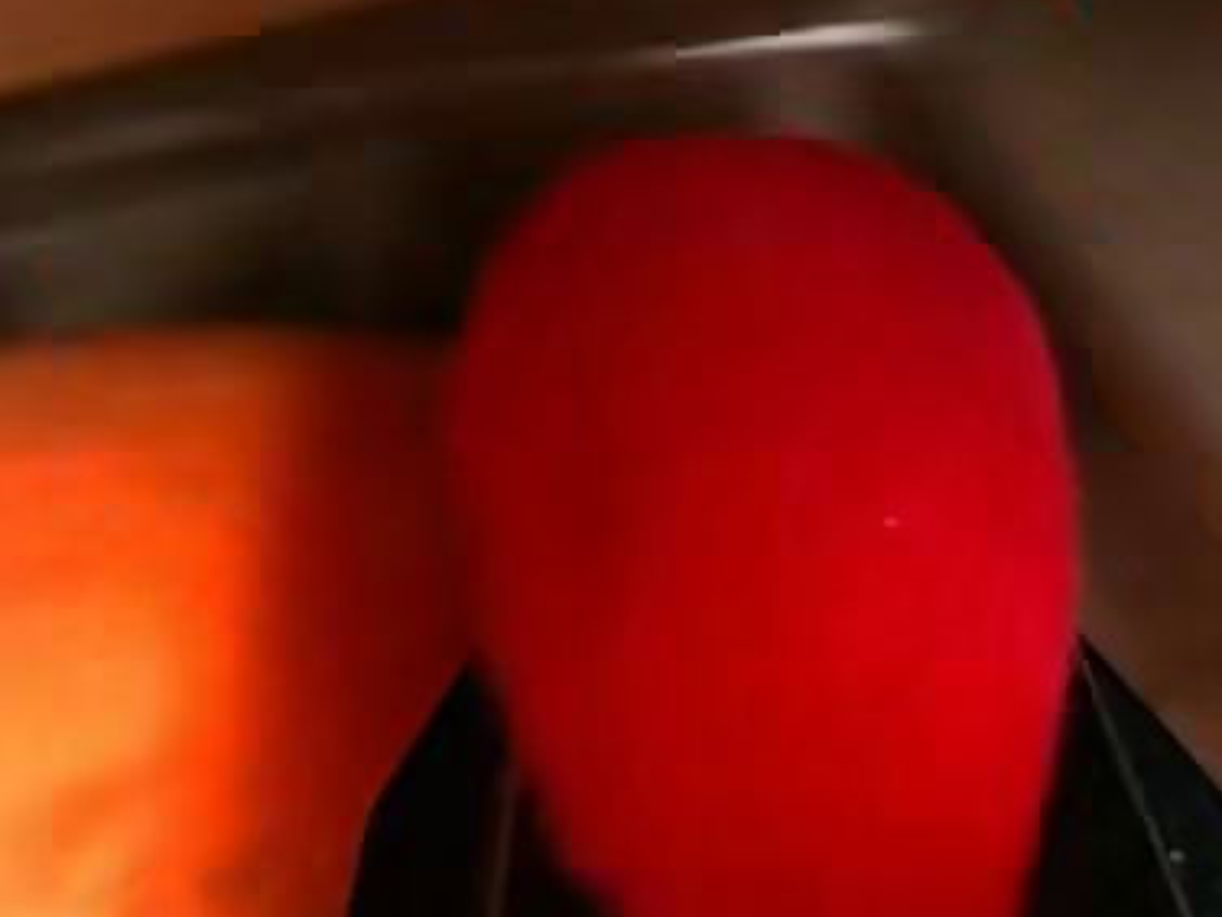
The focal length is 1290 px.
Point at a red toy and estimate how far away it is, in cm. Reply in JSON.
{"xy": [765, 473], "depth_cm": 6.3}
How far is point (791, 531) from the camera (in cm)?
6.2
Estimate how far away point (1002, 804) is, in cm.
6.2
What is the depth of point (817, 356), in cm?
6.6
